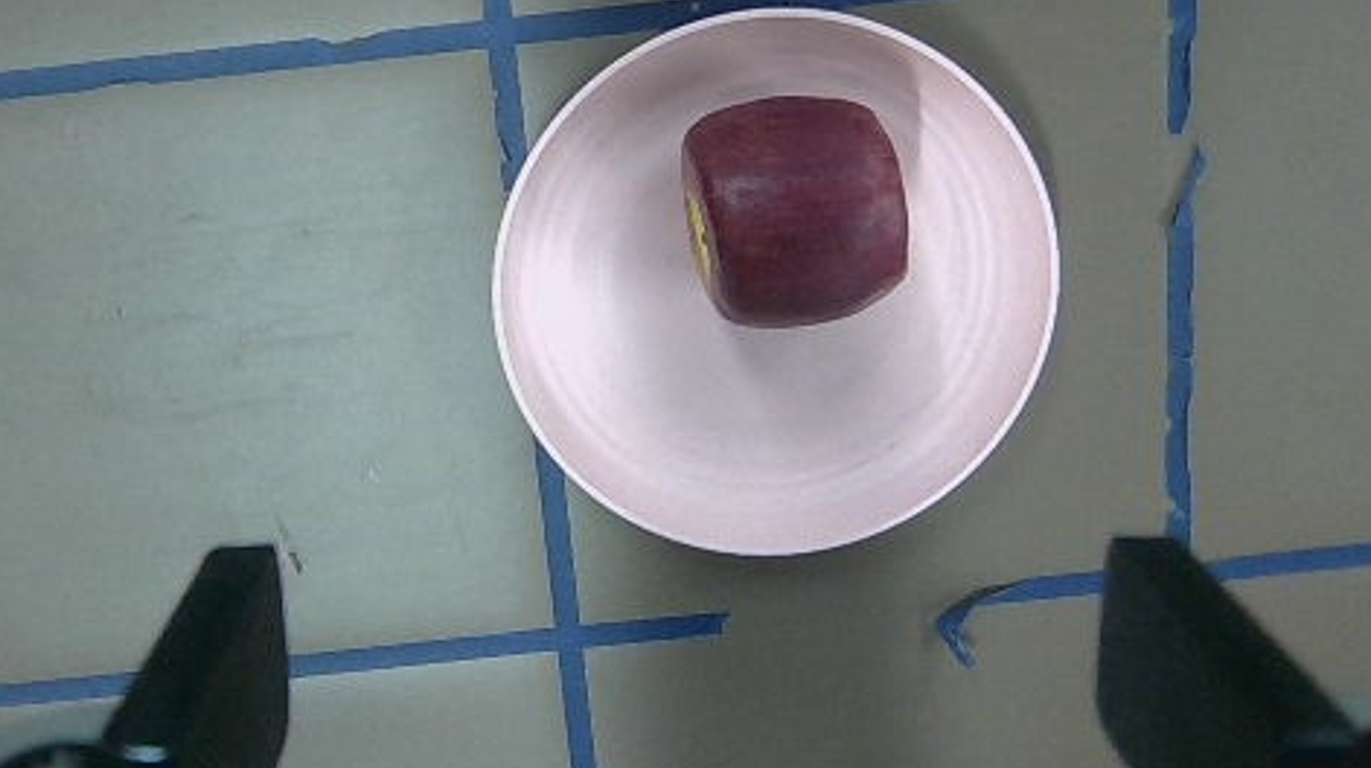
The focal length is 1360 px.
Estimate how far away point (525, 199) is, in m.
0.469
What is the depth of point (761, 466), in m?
0.513
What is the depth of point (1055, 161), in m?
0.495
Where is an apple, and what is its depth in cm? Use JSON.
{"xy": [796, 213], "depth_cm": 41.7}
